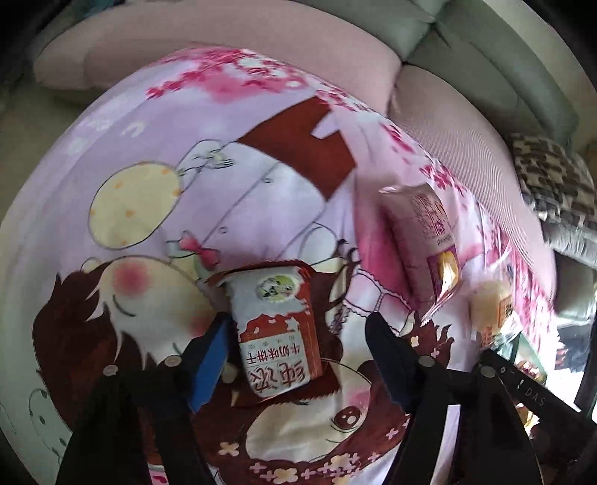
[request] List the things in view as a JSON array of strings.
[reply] ["black gripper fingers", "red-and-white snack packet", "pink snack packet", "small pale packet", "cartoon-printed cloth", "pink and grey sofa", "patterned cushion"]
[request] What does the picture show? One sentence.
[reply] Black gripper fingers reach around a red-and-white snack packet on a round surface covered with a cartoon-printed cloth, with other packets nearby and a pink and grey sofa behind.
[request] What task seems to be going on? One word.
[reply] Grasping
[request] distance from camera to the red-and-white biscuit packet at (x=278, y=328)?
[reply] 103 millimeters
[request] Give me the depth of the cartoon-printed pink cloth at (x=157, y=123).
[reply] 126 millimeters
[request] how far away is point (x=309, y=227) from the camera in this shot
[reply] 140 millimeters
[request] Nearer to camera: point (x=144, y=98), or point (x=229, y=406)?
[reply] point (x=229, y=406)
